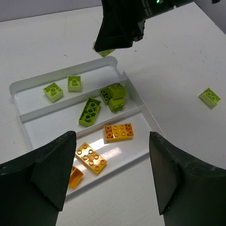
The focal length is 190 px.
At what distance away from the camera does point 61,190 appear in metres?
0.115

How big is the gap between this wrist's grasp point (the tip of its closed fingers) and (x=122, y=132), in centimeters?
26.2

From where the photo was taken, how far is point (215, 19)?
75.2cm

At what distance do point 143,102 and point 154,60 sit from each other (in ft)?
0.595

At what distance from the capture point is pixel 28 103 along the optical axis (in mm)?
425

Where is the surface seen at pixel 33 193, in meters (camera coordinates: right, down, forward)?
(-0.034, 0.034, 0.078)

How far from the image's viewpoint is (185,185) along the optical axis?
6.8 centimetres

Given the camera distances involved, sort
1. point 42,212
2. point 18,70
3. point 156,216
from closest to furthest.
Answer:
point 42,212
point 156,216
point 18,70

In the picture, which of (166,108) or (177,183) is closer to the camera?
(177,183)

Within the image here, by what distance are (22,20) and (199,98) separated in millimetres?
553

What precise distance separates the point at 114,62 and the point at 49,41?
193 mm

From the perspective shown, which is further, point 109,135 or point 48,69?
point 48,69

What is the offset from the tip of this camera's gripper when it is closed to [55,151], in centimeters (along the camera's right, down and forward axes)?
(-3.1, 0.3, -4.5)

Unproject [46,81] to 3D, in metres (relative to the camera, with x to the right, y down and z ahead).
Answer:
(-0.160, -0.076, 0.453)

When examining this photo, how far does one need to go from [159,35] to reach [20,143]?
0.521 meters

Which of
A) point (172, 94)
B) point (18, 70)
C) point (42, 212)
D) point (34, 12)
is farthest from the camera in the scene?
point (34, 12)

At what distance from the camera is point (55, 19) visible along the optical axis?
0.563 metres

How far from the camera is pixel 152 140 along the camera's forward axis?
133 millimetres

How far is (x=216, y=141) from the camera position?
1.520ft

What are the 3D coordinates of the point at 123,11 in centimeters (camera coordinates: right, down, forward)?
(1.6, -15.2, 27.8)

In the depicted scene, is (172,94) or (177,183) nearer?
(177,183)

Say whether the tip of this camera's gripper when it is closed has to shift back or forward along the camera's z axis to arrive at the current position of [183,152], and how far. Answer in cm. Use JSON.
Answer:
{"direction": "back", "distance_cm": 5.2}

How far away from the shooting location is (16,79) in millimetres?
450

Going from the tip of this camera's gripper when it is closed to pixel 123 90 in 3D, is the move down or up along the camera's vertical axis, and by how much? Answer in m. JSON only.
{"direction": "up", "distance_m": 0.071}

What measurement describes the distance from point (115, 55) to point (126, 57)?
0.110ft

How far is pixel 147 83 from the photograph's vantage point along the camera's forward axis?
0.511m

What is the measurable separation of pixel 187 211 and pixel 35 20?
62.6 centimetres
